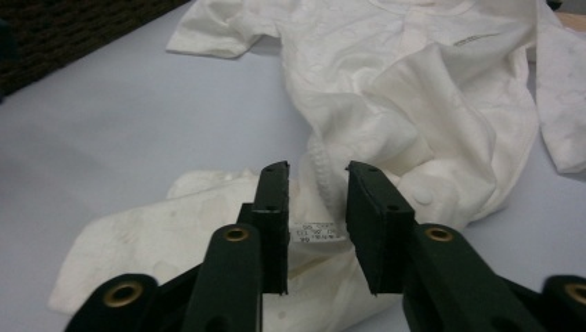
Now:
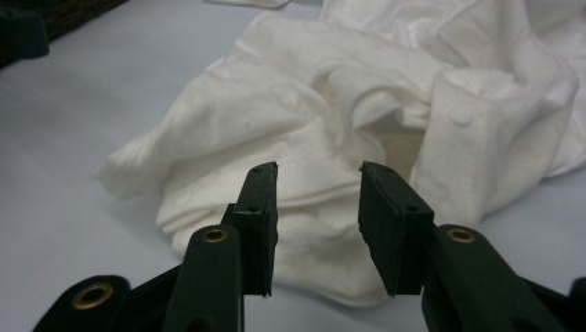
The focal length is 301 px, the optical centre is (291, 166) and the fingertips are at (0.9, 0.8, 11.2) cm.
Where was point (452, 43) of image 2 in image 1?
[386, 93]
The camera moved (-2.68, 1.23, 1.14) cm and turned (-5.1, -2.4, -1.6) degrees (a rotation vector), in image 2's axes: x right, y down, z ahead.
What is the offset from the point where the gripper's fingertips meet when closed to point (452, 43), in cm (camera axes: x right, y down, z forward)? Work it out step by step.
Match in image 1: (386, 93)
Lens distortion: small
Without the rotation = (386, 93) rotated by (5.1, 2.4, 1.6) degrees = (405, 66)
Disparity in x = 405 - 452 = -47 px
Pixels from centre = 405 - 291 = 114 px
Depth = (focal length · move right - pixels from centre · move ahead) / disparity = (301 · (-2.68) - 114 · 1.14) / (-47) = (-806.68 - 129.96) / (-47) = -936.64 / (-47) = 19.9 cm
Right of the camera ≈ 10.8 cm
Down from the camera ≈ -8.2 cm
Offset = (right, down, depth) - fingertips = (10.8, -8.2, 19.9) - (0.9, 0.8, 11.2) = (9.9, -9.0, 8.7) cm
Is that point where the fingertips would close? no
